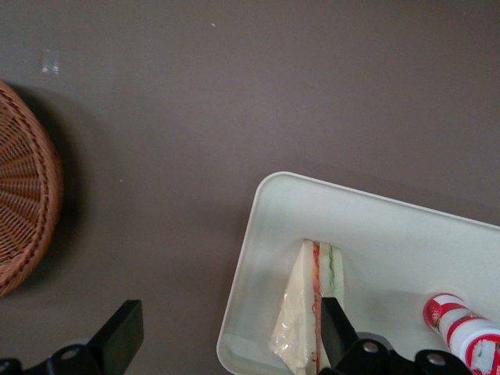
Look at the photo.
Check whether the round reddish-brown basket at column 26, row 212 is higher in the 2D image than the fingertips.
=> Yes.
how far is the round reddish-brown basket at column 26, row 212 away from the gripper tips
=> The distance from the fingertips to the round reddish-brown basket at column 26, row 212 is 356 mm.
